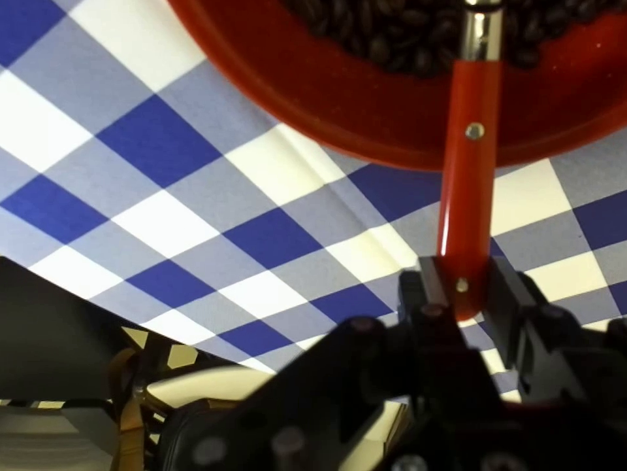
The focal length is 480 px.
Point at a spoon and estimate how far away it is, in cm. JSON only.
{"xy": [469, 176], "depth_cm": 15.0}
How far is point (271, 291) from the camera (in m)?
0.323
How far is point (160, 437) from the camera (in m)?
0.852
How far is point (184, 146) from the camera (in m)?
0.229
